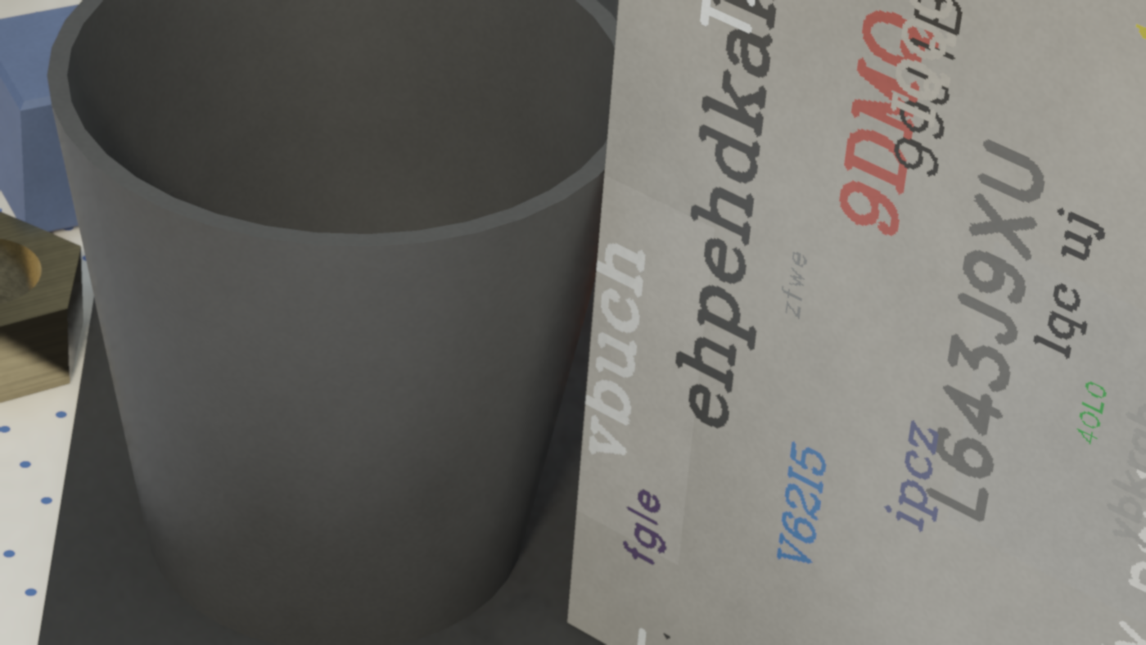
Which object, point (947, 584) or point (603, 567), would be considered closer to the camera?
point (947, 584)

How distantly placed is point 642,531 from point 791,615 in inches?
1.12

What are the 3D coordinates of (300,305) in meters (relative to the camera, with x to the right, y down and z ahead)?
(-0.039, -0.002, 0.483)

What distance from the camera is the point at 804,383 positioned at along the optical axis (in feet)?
1.600

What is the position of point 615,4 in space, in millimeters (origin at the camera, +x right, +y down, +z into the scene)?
(9, -67, 701)

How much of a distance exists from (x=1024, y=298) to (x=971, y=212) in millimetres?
14

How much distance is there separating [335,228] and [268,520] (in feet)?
0.227

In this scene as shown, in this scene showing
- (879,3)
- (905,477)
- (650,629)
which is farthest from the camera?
(650,629)

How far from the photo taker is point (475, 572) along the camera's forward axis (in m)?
0.540

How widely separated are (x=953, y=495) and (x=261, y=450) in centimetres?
10.5

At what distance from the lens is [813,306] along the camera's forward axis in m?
0.479

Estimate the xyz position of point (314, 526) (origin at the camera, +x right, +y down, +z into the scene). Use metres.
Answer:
(-0.040, 0.032, 0.518)

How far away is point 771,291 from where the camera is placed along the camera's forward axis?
0.483 metres

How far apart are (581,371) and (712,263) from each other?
0.117 metres

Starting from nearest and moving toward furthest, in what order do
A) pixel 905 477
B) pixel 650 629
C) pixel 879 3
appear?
1. pixel 879 3
2. pixel 905 477
3. pixel 650 629

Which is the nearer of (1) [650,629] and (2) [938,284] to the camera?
(2) [938,284]

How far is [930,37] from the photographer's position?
443 mm

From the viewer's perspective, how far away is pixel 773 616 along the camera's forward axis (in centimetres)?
51.5

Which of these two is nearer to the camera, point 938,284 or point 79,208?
point 938,284

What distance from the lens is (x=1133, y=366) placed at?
0.448 metres

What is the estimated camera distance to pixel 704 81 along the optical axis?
47.2 centimetres

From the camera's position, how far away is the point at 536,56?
541 millimetres

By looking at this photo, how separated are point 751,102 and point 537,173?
0.085 metres
